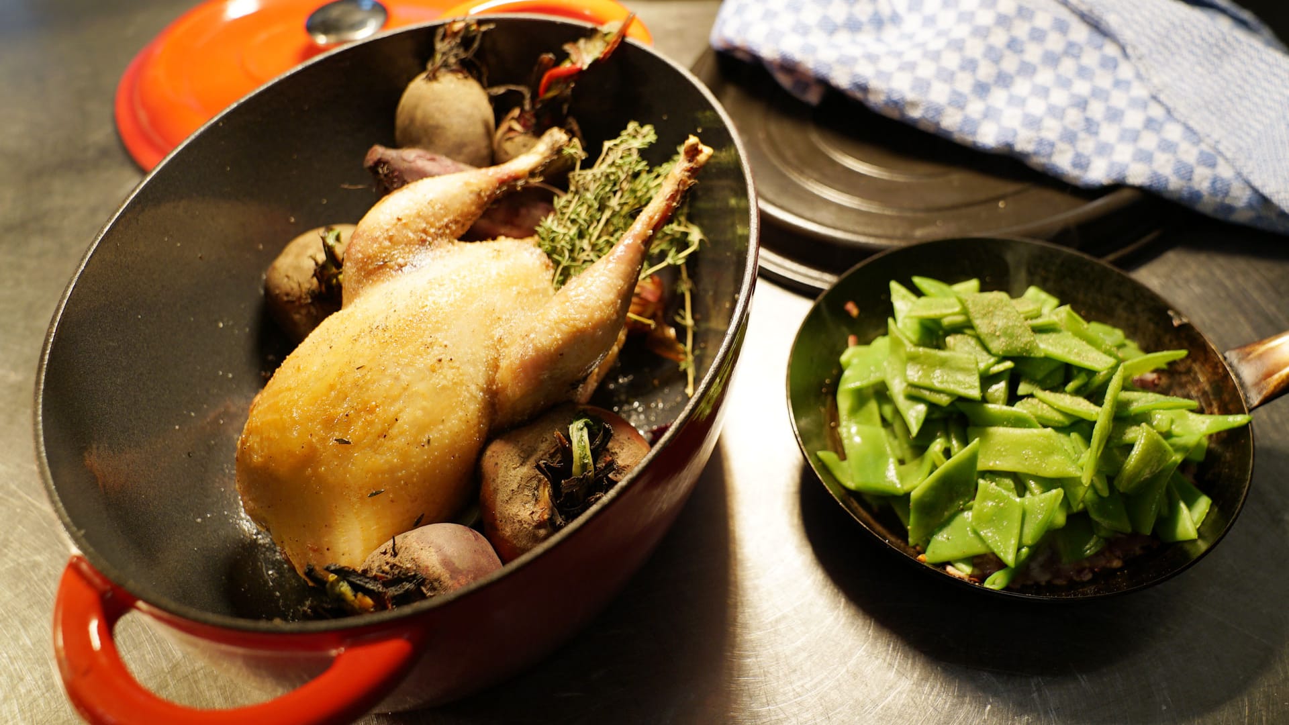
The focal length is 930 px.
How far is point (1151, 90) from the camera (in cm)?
50.8
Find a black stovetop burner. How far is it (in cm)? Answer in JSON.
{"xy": [895, 186], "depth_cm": 52.0}
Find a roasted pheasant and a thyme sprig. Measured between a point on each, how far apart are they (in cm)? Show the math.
Roasted pheasant: pixel (431, 362), depth ≈ 35.7 cm
Thyme sprig: pixel (613, 214), depth ≈ 42.3 cm
Offset in the image plane ≈ 9.5 cm
Depth offset = 42.3 − 35.7 = 6.6 cm
Distance = √(offset in the image plane² + depth offset²) = √(9.5² + 6.6²) = 11.6 cm
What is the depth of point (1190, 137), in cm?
49.6
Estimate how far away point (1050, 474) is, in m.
0.36
